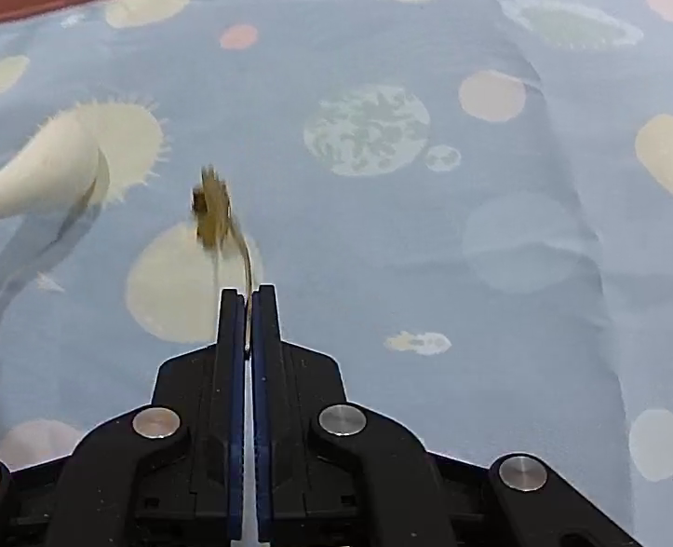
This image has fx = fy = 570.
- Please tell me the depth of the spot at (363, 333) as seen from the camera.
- 19 cm.
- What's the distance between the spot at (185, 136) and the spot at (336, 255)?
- 9 cm.
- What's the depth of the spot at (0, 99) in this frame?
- 26 cm.
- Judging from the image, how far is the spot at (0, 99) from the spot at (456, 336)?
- 26 cm.
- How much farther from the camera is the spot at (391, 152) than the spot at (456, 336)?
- 4 cm.
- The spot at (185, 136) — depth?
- 24 cm.
